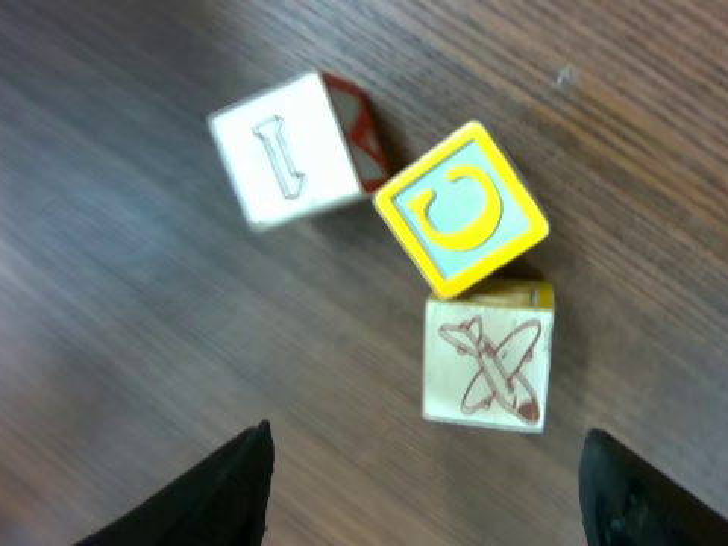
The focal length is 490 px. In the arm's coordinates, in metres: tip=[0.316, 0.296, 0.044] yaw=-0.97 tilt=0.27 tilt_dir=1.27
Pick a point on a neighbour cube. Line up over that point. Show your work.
Neighbour cube: pixel (458, 211)
Spot straight below the gripper: (442, 396)
Offset right in the picture ≈ 0.003 m
Offset up in the picture ≈ 0.044 m
Picture right, in the arm's axes = (cos(yaw), sin(yaw)) = (cos(-0.97), sin(-0.97)) = (0.565, -0.825)
Picture up, in the arm's axes = (-sin(yaw), cos(yaw)) = (0.825, 0.565)
Move = offset right × picture right + offset up × picture up = 0.003 × (0.565, -0.825) + 0.044 × (0.825, 0.565) = (0.038, 0.022) m
Goal = tip + move = (0.316, 0.296) + (0.038, 0.022) = (0.354, 0.318) m
Distance to move = √(0.038² + 0.022²) = 0.044 m
Lined up already (within 0.02 m)? 0.044 ≥ 0.02, so no
